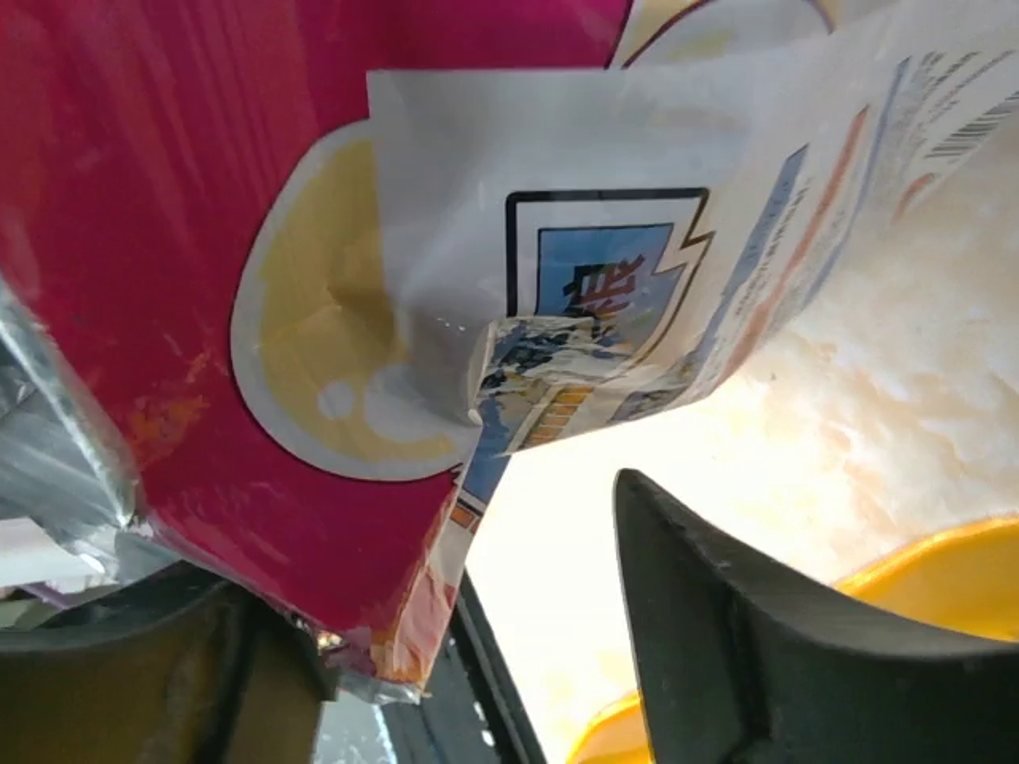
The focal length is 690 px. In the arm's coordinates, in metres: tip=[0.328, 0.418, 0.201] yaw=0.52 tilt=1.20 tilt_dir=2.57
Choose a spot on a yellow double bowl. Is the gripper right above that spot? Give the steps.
Yellow double bowl: pixel (1015, 576)
Going straight down, the gripper lands at: (847, 473)
Offset right in the picture ≈ 0.057 m
Offset up in the picture ≈ -0.031 m
Picture right, in the arm's axes = (cos(yaw), sin(yaw)) = (cos(0.52), sin(0.52)) = (0.868, 0.497)
Picture up, in the arm's axes = (-sin(yaw), cos(yaw)) = (-0.497, 0.868)
Move = offset right × picture right + offset up × picture up = 0.057 × (0.868, 0.497) + (-0.031) × (-0.497, 0.868) = (0.065, 0.001) m
New position = tip + move = (0.328, 0.418) + (0.065, 0.001) = (0.393, 0.419) m
Distance to move = √(0.065² + 0.001²) = 0.065 m
Lined up (within 0.02 m)? 0.065 ≥ 0.02, so no
